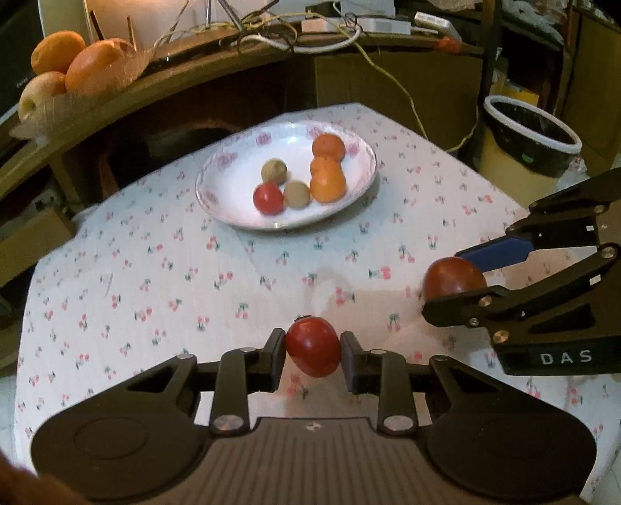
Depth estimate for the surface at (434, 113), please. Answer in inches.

around 19.6 inches

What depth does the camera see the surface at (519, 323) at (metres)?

around 0.097 metres

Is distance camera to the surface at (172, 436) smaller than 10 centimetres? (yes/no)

yes

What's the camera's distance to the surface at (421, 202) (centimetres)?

around 26.7 centimetres

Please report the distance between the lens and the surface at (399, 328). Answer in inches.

around 7.7 inches

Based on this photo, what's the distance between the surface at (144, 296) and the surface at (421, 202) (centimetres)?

around 27.7 centimetres

